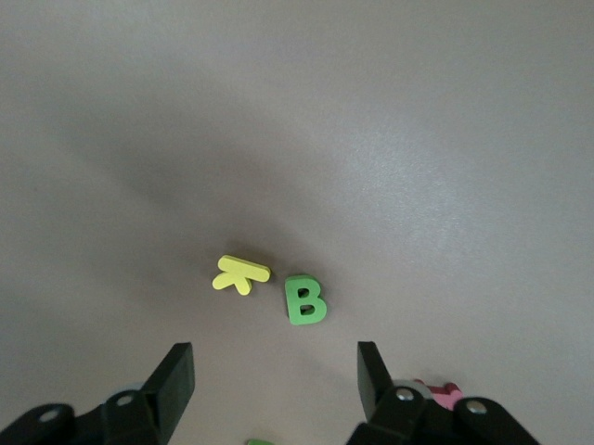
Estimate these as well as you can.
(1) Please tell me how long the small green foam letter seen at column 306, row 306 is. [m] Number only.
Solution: 0.03
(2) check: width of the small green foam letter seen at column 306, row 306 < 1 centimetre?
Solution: No
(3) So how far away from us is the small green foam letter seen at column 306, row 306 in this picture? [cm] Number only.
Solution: 24
